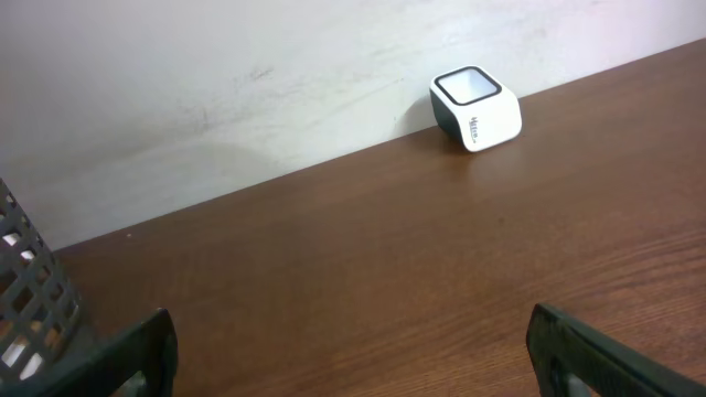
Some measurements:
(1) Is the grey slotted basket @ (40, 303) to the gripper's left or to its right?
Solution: Left
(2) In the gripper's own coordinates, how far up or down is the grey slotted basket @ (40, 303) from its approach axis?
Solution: Down 0.164 m
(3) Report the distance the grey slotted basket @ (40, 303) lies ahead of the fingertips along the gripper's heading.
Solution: 0.185 m
